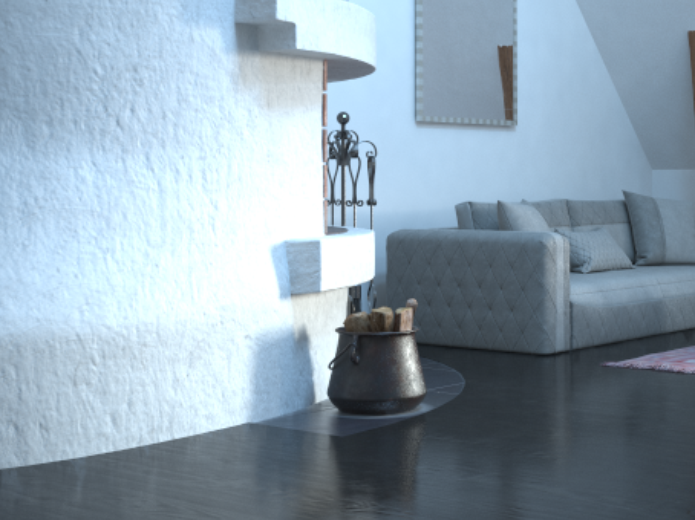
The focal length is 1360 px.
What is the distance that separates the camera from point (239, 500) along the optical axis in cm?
384

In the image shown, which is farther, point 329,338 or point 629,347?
point 629,347

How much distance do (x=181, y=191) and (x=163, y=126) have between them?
0.24 metres

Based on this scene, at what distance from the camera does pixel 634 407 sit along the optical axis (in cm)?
519

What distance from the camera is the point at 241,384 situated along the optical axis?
5036 mm

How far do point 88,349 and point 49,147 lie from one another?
0.71 m

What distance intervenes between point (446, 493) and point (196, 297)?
4.51 ft

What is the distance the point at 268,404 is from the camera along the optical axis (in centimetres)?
517

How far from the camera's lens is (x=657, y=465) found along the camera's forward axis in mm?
4139

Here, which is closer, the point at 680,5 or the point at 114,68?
the point at 114,68

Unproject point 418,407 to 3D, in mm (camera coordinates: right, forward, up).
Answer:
(280, 5341, -572)

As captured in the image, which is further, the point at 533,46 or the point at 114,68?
the point at 533,46

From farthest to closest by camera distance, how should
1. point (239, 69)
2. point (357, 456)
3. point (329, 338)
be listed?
point (329, 338) → point (239, 69) → point (357, 456)

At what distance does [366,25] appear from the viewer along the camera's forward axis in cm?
563

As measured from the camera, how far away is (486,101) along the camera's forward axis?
8.36 metres

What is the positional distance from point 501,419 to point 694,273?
11.1ft

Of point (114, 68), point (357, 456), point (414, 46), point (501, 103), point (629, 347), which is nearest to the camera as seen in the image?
point (357, 456)

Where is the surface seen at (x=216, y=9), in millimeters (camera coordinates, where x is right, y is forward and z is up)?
(-477, 4984, 915)

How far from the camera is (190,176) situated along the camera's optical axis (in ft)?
16.1

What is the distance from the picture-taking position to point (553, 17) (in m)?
8.91

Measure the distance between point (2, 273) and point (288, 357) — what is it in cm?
125

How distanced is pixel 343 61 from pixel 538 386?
1.60 m

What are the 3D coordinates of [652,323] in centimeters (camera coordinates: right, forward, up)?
(170, 749, -36)
